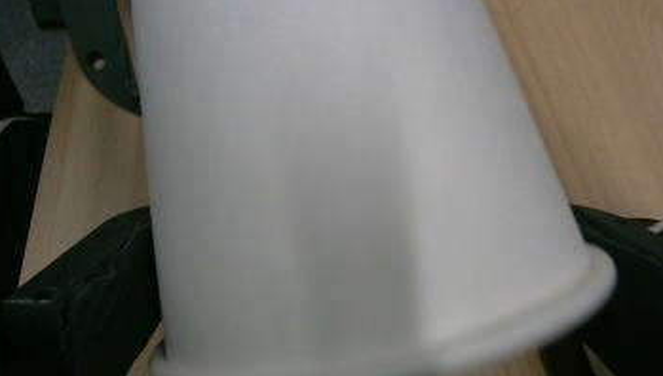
<question>Is it more than 3 cm from the camera to the surface at (x=483, y=289)? Reply YES or NO.</question>
<answer>YES</answer>
<question>Quick one: the surface at (x=82, y=280) nearer the lens than the surface at (x=511, y=57)? Reply YES or NO.</question>
<answer>YES</answer>
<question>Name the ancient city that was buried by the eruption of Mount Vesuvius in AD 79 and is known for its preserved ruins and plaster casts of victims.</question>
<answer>The city was Pompeii.</answer>
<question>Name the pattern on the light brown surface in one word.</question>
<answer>Woodgrain</answer>
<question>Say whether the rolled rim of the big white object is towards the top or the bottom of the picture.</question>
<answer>Towards the bottom</answer>
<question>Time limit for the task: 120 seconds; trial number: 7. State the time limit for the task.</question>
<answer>The time limit for the task is 120 seconds.</answer>
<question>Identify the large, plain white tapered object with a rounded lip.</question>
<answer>It is a white cup.</answer>
<question>How far does the cup at (x=339, y=173) lie from the point of view of this shot? Use centimeters. Leave out the unit.</question>
<answer>5.0</answer>
